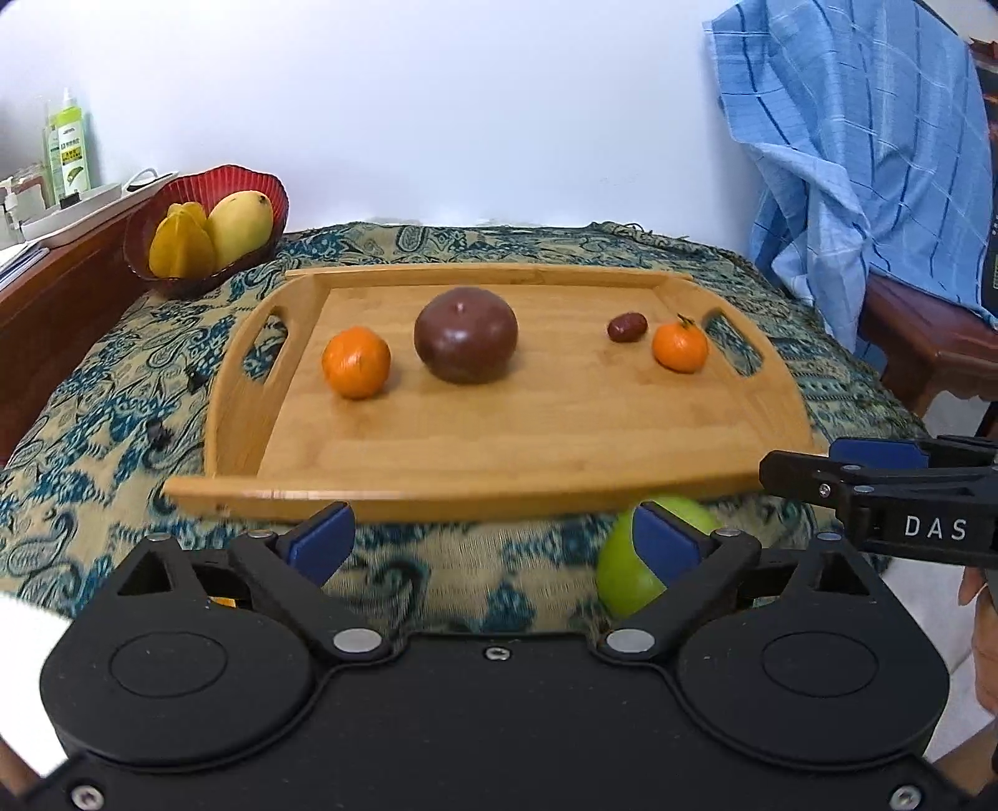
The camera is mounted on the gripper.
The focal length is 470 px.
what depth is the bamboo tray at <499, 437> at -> 25.4 cm.
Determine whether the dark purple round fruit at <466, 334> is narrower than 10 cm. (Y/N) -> Y.
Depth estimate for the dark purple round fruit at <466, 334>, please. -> 26.8 cm.
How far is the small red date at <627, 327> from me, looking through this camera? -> 32.9 cm.
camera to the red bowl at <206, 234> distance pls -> 39.7 cm.
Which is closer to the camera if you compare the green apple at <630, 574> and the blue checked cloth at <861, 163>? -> The green apple.
